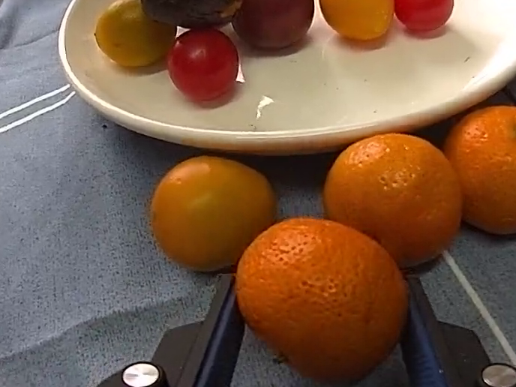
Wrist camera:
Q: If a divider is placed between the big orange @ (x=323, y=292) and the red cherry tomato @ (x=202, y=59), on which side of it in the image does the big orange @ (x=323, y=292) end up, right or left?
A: right
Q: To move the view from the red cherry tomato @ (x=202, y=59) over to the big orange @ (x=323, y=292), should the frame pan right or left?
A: right
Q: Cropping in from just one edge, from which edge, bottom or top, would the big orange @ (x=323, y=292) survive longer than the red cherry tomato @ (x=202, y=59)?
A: top
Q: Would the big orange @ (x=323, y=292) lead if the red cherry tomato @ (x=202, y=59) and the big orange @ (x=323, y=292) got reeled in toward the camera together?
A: yes
